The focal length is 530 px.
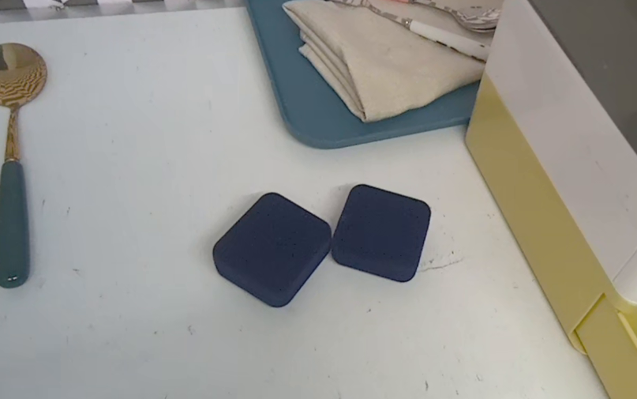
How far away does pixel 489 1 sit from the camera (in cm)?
50.6

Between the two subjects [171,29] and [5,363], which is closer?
[5,363]

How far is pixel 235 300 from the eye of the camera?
36.1 centimetres

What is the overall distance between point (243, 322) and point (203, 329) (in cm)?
2.3

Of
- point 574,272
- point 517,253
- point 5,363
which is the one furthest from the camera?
point 517,253

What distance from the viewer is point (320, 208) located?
1.308ft

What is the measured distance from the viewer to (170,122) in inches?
17.44

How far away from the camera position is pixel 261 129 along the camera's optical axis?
0.441 metres

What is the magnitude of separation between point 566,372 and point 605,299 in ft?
0.209

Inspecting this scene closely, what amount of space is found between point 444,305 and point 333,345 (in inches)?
3.07

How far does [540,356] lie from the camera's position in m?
0.334

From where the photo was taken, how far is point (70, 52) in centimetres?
47.9

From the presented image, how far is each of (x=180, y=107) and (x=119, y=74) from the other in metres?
0.056

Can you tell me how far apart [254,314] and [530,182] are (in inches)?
7.78

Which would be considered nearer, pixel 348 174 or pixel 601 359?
pixel 601 359

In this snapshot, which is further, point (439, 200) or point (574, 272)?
point (439, 200)

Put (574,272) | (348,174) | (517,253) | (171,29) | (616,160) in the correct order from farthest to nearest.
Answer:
(171,29)
(348,174)
(517,253)
(574,272)
(616,160)

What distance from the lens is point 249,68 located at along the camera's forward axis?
1.567ft

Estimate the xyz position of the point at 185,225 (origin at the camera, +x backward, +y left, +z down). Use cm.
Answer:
(-39.2, 8.2, 1.7)

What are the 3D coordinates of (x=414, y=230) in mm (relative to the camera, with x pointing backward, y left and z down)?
(-366, -70, 21)

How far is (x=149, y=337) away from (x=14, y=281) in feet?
0.268

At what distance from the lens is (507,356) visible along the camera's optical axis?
33.5cm

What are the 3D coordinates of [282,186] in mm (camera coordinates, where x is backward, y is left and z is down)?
(-410, 21, -8)
